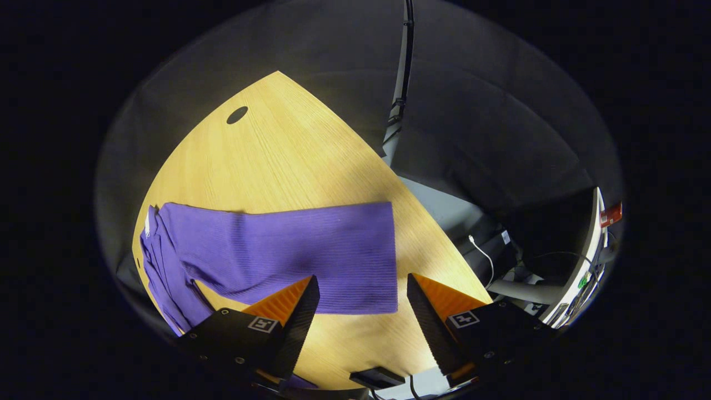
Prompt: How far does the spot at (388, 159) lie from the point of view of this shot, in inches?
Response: approximately 37.2 in

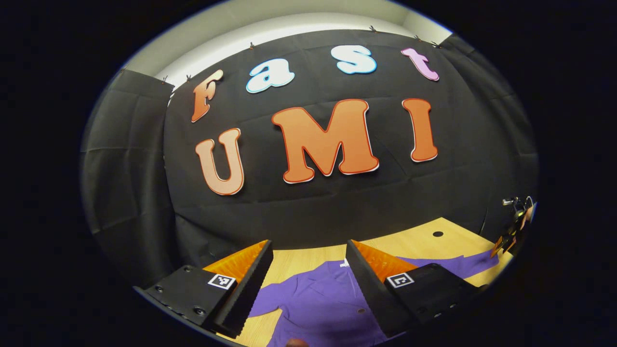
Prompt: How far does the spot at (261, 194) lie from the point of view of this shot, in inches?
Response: approximately 27.7 in

